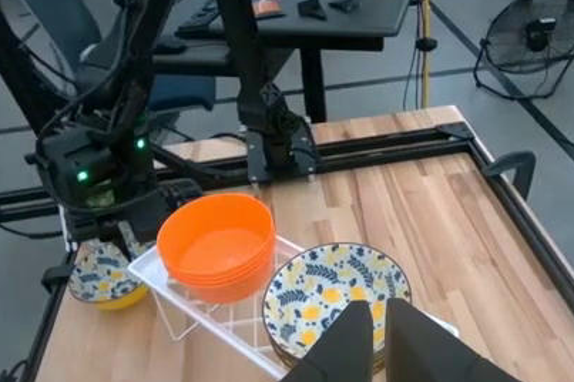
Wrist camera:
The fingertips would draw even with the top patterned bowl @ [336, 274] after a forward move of 30 centimeters.
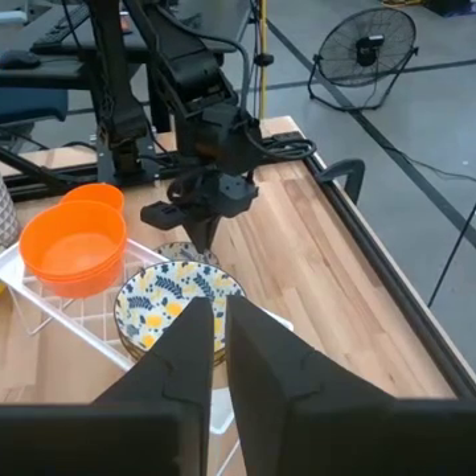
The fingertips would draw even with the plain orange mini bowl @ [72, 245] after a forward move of 39 centimeters.
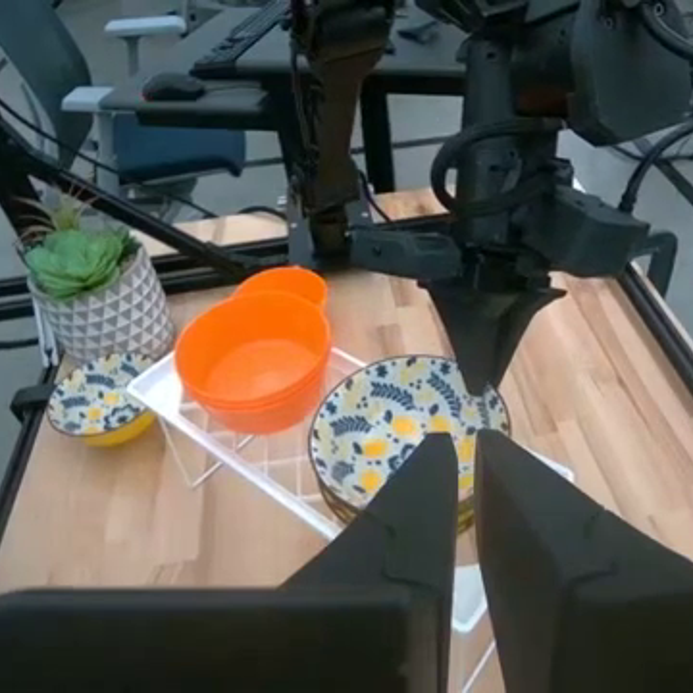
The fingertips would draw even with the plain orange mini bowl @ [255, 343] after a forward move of 40 centimeters.
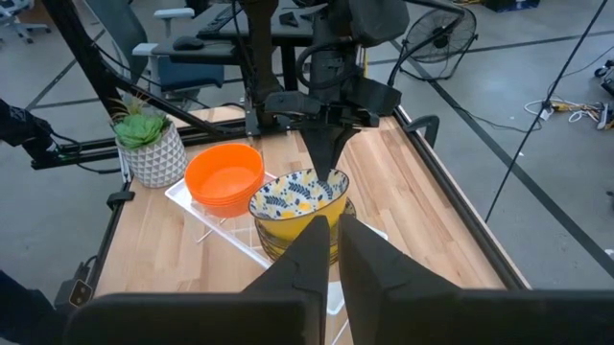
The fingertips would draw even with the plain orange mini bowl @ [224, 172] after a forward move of 40 centimeters.
